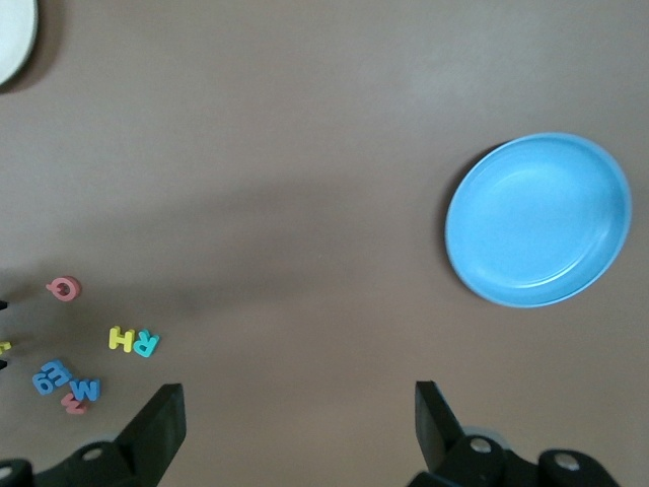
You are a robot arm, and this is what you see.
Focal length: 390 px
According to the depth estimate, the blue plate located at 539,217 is 44.7 cm from the camera.
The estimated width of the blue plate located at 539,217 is 19.8 cm.
